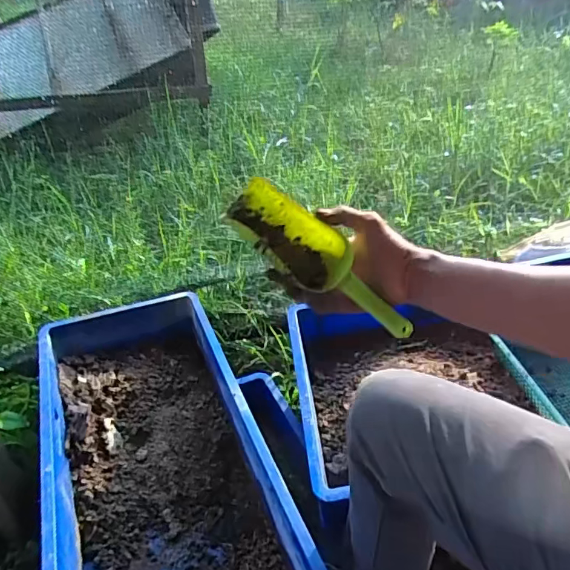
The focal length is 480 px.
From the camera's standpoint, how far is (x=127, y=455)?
0.88 meters

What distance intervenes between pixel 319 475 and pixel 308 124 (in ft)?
7.07

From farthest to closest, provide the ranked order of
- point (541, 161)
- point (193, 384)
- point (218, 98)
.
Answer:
1. point (218, 98)
2. point (541, 161)
3. point (193, 384)

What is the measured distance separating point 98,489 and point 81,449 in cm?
7.9

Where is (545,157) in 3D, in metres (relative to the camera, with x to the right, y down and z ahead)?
(1.083, -0.532, 1.985)

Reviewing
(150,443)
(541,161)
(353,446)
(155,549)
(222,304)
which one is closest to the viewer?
(353,446)

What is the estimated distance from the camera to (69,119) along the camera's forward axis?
2338mm

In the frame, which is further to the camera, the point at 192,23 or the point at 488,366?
the point at 192,23

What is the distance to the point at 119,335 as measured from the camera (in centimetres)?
106.7

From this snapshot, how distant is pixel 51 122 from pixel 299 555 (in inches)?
91.07

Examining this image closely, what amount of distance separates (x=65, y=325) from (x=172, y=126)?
1.62 m

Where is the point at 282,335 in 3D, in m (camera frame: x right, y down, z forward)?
(-0.007, 0.132, 1.245)

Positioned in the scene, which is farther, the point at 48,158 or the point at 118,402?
the point at 48,158

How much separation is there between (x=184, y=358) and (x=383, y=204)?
96.0cm

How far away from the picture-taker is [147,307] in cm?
107.7

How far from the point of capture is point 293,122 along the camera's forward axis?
8.056 feet

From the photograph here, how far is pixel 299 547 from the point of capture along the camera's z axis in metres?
0.64

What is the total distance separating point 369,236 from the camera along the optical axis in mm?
480

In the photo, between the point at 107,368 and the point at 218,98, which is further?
the point at 218,98

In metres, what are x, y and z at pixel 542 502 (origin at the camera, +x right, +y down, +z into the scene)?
(0.208, 0.176, 0.386)

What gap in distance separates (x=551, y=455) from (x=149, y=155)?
2.25 m

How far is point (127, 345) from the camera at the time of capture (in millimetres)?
1072

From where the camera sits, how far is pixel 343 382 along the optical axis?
3.177 feet
